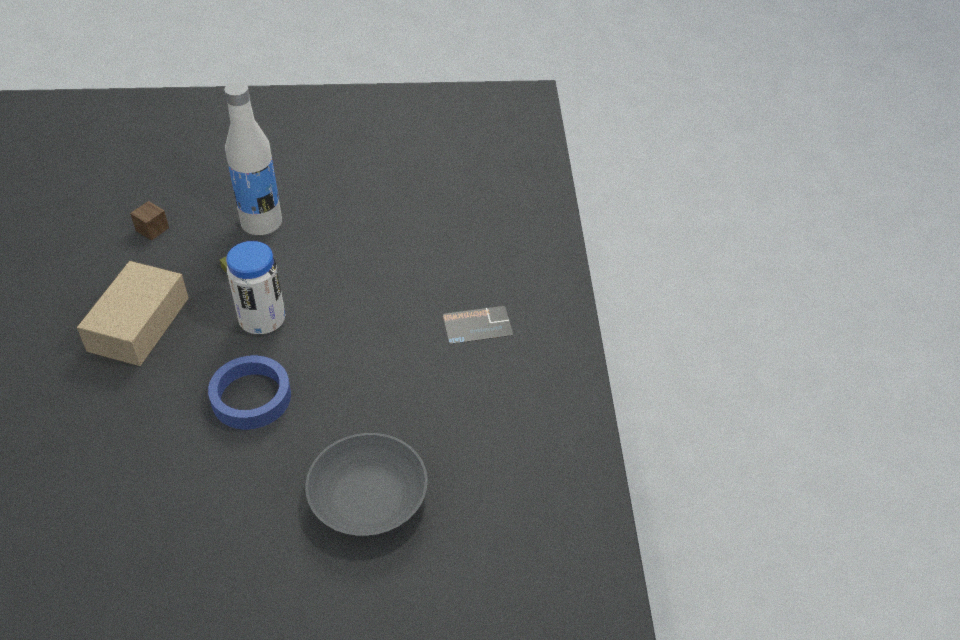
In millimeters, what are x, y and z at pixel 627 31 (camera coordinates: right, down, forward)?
(485, -950, 3383)

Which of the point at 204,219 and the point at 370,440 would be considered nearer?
the point at 370,440

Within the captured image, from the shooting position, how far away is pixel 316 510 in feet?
3.751

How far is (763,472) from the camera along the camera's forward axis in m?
2.214

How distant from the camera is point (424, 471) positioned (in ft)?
3.862

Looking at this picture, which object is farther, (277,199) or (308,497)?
(277,199)

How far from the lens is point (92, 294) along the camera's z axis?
55.15 inches

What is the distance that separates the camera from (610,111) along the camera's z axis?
10.117 ft

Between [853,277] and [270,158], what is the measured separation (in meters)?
1.734

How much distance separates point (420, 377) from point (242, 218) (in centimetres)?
38.0

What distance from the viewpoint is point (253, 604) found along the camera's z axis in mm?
1097

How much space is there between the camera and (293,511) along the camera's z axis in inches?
46.25

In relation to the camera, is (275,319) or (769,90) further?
(769,90)

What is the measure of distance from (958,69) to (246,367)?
2.807 metres

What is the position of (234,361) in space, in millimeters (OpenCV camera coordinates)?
(-309, 52, 1293)

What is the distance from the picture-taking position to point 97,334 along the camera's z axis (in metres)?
1.293

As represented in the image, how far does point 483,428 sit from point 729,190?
1797mm
